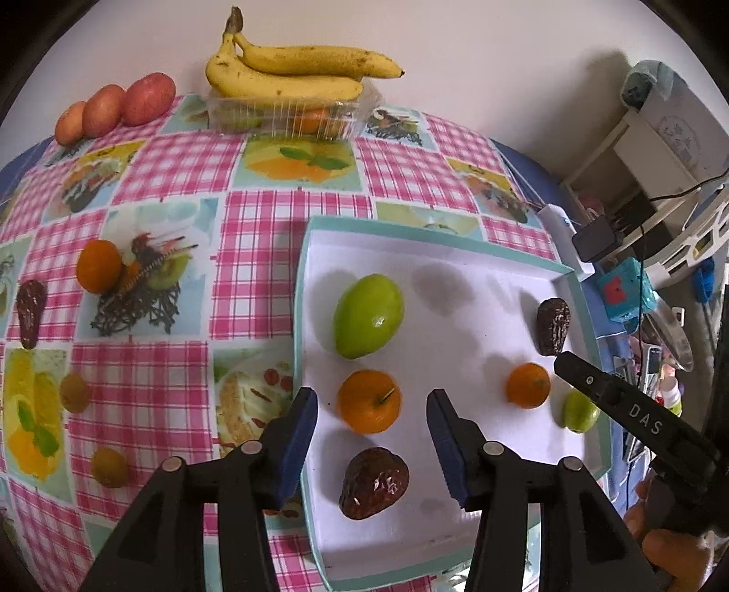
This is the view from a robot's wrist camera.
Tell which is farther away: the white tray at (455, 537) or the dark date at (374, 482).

the white tray

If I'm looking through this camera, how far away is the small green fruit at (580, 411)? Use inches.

7.4 inches

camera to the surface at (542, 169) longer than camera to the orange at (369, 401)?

yes

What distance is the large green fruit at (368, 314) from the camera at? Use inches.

6.1 inches

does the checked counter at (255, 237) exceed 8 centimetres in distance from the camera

yes

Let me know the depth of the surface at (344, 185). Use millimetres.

227 millimetres

